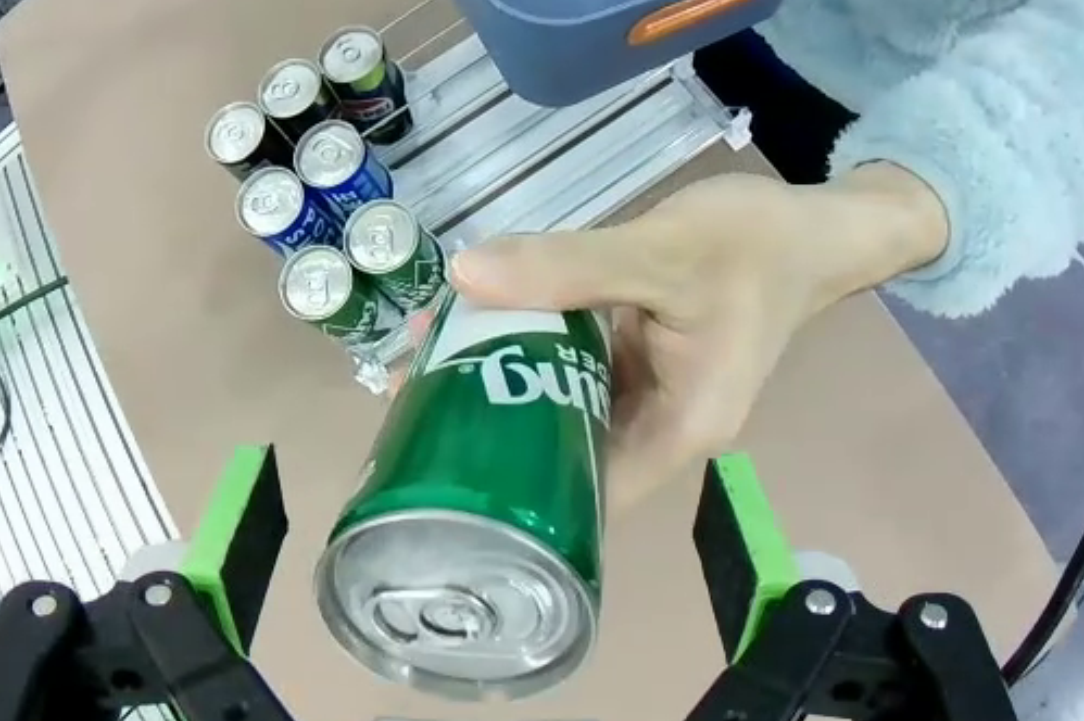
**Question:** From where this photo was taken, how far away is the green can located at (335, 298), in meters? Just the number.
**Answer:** 0.506

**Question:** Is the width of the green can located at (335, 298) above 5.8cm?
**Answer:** No.

